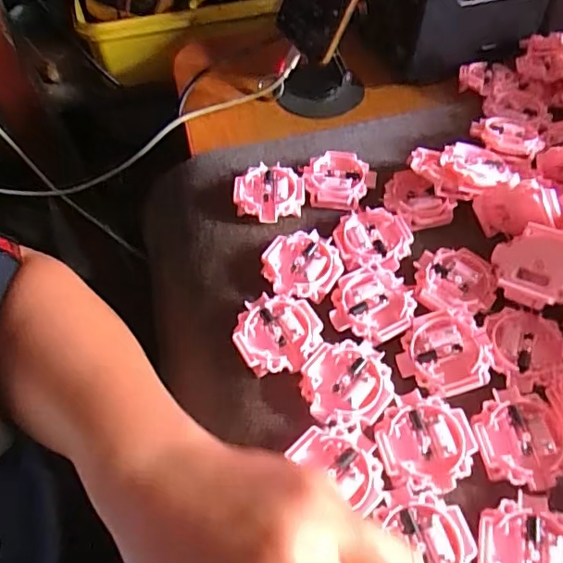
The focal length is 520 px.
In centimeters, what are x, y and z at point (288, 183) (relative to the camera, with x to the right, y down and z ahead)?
(0.7, -7.4, 39.9)

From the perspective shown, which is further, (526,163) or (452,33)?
(452,33)

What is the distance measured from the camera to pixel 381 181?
401mm

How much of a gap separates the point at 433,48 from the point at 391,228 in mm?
199

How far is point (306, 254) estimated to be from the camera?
359 millimetres

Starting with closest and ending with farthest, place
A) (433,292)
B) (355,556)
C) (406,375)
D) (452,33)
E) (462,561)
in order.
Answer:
(355,556) → (462,561) → (406,375) → (433,292) → (452,33)

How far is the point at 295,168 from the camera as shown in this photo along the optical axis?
40.4cm

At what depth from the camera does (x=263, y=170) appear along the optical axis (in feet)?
1.328

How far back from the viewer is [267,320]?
0.330 meters

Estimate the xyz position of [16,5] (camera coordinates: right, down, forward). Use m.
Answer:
(-0.286, -0.299, 0.585)

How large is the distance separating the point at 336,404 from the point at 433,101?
1.043ft

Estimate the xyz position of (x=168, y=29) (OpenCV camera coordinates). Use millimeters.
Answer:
(-115, -261, 552)

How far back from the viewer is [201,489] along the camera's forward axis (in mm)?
205

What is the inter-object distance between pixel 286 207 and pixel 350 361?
131 millimetres

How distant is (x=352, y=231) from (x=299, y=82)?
198 mm

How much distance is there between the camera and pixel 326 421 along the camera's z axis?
294 millimetres

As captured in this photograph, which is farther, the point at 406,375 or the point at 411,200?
the point at 411,200

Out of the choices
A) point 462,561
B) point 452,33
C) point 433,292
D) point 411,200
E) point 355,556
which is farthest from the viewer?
point 452,33

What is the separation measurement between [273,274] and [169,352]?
10.3 centimetres

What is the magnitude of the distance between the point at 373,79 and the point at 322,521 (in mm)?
428

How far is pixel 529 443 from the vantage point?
281 millimetres

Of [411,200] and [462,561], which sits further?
[411,200]

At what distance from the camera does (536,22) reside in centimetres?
47.9
